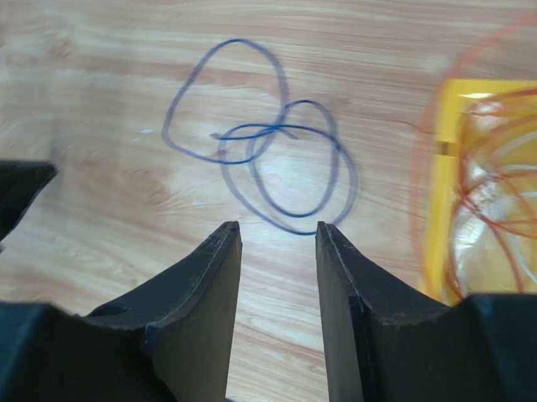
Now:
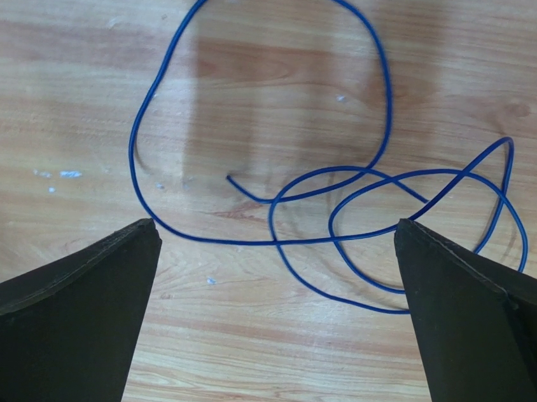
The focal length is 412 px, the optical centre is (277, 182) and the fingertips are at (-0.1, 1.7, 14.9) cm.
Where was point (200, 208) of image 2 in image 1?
[197, 152]
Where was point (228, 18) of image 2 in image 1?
[220, 59]
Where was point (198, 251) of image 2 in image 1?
[192, 180]
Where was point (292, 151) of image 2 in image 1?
[240, 120]
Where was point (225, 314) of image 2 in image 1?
[200, 230]
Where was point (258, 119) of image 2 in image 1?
[228, 104]
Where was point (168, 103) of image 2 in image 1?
[192, 96]
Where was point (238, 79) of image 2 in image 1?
[222, 85]
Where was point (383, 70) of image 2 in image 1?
[282, 81]
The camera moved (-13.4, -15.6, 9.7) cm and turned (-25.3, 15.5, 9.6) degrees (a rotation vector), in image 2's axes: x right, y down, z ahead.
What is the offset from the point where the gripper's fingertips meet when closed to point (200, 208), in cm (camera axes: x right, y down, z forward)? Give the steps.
In image 1: (197, 152)
Lens distortion: small
With the camera's turn undone = (197, 152) rotated by (25.3, -15.5, -9.6) degrees = (25, -36)
Disparity in y = -36 - 208 = -244 px
Pixels from centre = -36 - 182 = -218 px
Depth = (focal length * move down - pixels from centre * move ahead) / disparity = (412 * (-15.6) - (-218) * 9.7) / (-244) = (-6427.2 - (-2114.6)) / (-244) = -4312.6 / (-244) = 17.7 cm
Right of the camera = (x - centre x) * depth / focal length = (200 - 277) * 17.7 / 412 = -3.3 cm
Down from the camera = (y - centre y) * depth / focal length = (208 - 182) * 17.7 / 412 = 1.1 cm
From the fingertips = (right, down, depth) - fingertips = (-3.3, 1.1, 17.7) - (-0.1, 1.7, 14.9) = (-3.2, -0.6, 2.8) cm
Would the fingertips close on that exact spot? no
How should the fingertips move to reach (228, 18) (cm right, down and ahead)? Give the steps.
In image 1: (220, 59)
Lens distortion: small
With the camera's turn undone = (220, 59) rotated by (25.3, -15.5, -9.6) degrees = (12, -188)
Disparity in x = 12 - 228 = -216 px
Pixels from centre = 12 - 277 = -265 px
Depth = (focal length * move right - pixels from centre * move ahead) / disparity = (412 * (-13.4) - (-265) * 9.7) / (-216) = (-5520.8 - (-2570.5)) / (-216) = -2950.3 / (-216) = 13.7 cm
Right of the camera = (x - centre x) * depth / focal length = (228 - 277) * 13.7 / 412 = -1.6 cm
Down from the camera = (y - centre y) * depth / focal length = (18 - 182) * 13.7 / 412 = -5.5 cm
From the fingertips = (right, down, depth) - fingertips = (-1.6, -5.5, 13.7) - (-0.1, 1.7, 14.9) = (-1.5, -7.2, -1.2) cm
Would the fingertips close on that exact spot? no
